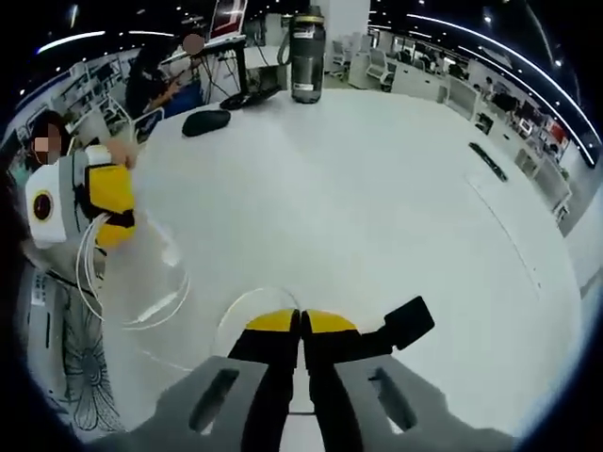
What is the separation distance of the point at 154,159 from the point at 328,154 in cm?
30.1

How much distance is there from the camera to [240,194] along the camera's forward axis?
0.220m

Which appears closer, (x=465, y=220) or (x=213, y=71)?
(x=465, y=220)

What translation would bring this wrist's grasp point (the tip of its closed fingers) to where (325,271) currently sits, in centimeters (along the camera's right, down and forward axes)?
(1.1, -1.4, 4.1)

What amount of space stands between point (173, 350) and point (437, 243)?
28.6cm

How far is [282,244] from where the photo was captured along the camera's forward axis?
0.183 m

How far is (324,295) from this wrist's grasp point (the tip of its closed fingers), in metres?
0.030

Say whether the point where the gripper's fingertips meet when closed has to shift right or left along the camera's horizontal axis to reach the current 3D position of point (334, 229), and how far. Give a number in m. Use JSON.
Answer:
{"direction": "right", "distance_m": 0.023}

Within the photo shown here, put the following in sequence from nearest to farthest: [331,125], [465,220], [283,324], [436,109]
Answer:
[283,324] → [465,220] → [331,125] → [436,109]

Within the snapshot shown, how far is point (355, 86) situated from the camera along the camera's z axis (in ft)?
9.014

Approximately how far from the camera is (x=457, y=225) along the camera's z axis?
0.671 feet

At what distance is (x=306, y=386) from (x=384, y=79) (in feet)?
10.852

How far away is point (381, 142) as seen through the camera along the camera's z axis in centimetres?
30.6

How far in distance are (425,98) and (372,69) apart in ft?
3.686

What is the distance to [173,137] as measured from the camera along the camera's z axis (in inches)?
12.40

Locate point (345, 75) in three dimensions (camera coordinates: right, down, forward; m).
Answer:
(0.873, -2.855, 2.983)

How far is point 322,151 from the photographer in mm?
277

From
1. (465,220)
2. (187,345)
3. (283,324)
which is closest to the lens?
(283,324)

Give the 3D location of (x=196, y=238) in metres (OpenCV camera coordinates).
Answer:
(-0.105, 0.015, 0.183)

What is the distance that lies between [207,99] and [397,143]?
5.525ft

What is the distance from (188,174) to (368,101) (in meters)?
0.486

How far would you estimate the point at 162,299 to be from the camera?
0.467 ft

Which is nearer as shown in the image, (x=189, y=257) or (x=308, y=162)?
(x=189, y=257)

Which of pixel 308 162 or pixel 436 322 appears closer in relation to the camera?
pixel 436 322

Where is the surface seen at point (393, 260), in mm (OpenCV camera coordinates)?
(90, 35, 175)

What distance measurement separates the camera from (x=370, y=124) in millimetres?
350

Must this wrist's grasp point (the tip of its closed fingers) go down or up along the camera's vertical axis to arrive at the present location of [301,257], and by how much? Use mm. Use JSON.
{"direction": "up", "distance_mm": 25}
